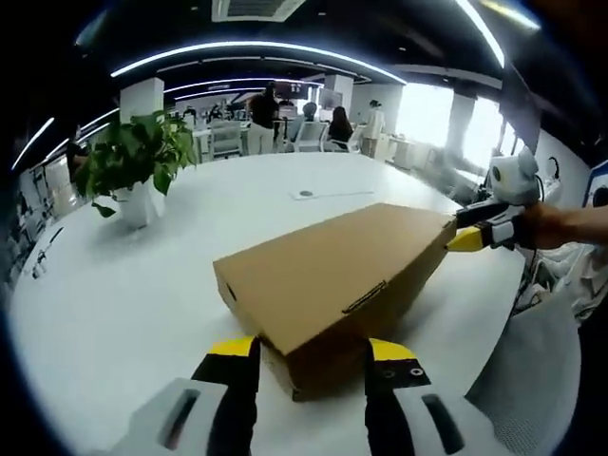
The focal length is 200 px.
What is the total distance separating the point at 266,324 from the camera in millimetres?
101

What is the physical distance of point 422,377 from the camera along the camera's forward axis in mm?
63

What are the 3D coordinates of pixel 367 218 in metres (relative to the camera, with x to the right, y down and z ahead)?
(0.067, -0.036, 0.240)

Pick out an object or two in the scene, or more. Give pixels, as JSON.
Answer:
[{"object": "white table", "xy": [123, 304]}, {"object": "potted plant", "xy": [133, 166]}]

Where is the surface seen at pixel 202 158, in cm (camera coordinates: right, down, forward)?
(-173.5, -139.7, 258.4)

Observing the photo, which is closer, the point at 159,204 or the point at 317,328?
the point at 317,328

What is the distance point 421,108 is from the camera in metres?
3.331

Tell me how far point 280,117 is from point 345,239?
10.740ft

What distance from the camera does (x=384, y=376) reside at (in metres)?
0.069

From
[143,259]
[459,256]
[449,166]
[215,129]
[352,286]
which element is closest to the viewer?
[352,286]

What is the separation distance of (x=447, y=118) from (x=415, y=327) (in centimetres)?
479.7

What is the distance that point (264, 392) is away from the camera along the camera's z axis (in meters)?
0.172

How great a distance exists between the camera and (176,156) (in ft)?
1.259

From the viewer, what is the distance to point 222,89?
3.906 m

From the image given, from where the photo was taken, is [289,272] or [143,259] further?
[143,259]

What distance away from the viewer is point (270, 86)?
1.967 m

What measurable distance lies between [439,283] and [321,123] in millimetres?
2546

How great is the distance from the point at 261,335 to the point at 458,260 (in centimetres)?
47.2
